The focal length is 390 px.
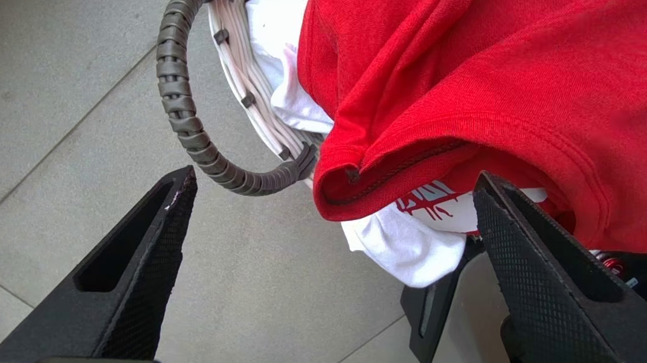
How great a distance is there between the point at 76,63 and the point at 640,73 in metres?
0.581

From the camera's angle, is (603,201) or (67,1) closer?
(603,201)

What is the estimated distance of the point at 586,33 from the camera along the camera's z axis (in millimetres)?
138

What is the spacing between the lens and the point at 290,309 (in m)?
0.696

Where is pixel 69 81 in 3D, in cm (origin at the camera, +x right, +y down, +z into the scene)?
(-34.3, -13.6, 51.2)

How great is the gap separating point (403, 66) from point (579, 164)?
0.071 m

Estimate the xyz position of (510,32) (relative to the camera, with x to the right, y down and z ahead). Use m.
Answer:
(0.068, -0.055, 0.149)

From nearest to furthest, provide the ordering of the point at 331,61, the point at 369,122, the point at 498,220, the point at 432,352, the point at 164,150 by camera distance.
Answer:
the point at 498,220 → the point at 369,122 → the point at 331,61 → the point at 432,352 → the point at 164,150

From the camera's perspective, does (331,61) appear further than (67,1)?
No

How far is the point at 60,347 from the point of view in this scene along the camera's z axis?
64 millimetres

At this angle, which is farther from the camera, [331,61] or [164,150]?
[164,150]

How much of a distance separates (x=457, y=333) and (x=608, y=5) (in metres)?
0.384

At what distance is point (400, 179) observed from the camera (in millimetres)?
164

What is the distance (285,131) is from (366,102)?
0.105 metres

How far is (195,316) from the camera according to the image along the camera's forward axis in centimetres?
67.2

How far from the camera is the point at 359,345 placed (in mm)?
747

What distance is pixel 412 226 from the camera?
0.886ft

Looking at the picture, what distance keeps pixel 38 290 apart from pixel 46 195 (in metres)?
0.177

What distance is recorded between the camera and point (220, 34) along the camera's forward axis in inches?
8.64

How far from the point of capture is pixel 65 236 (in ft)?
1.923

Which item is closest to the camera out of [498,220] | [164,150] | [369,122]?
[498,220]

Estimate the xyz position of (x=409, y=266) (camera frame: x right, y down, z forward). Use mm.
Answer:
(61, 61, 282)

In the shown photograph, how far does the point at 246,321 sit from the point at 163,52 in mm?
611
